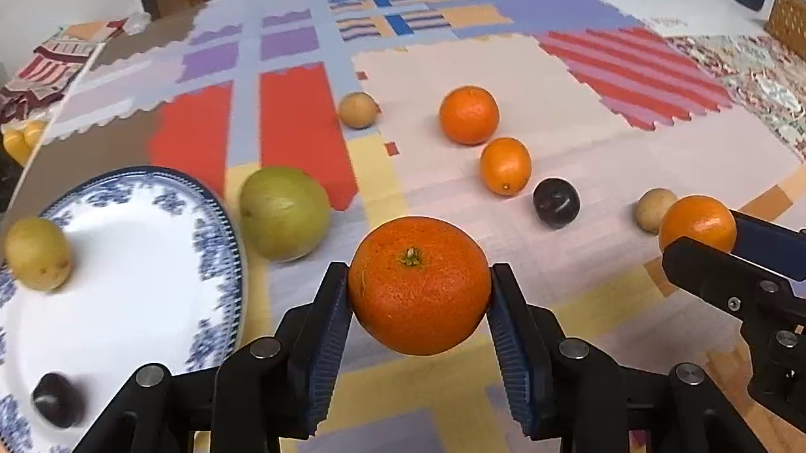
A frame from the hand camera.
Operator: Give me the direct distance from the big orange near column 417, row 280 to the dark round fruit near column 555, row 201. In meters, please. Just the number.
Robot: 0.131
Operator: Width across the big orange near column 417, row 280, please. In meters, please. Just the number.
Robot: 0.039
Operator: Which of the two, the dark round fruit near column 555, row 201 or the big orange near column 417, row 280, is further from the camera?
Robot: dark round fruit
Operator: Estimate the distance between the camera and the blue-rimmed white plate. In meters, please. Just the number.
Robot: 0.177
